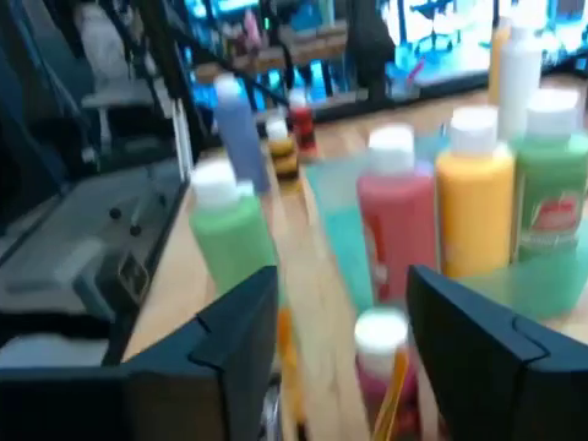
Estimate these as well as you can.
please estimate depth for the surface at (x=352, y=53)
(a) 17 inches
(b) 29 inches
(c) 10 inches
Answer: b
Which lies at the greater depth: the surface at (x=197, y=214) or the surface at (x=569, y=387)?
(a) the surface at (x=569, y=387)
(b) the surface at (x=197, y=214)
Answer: b
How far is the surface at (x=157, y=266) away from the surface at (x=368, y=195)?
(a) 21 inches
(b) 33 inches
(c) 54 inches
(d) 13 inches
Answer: d
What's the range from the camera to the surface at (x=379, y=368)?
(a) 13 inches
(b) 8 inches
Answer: b
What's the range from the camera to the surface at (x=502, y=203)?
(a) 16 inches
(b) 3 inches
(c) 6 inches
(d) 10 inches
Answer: d
